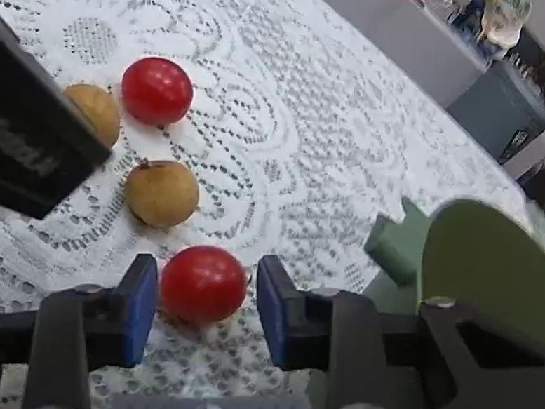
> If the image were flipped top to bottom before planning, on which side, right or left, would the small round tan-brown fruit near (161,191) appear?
left
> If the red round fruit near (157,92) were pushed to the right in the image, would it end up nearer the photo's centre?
yes
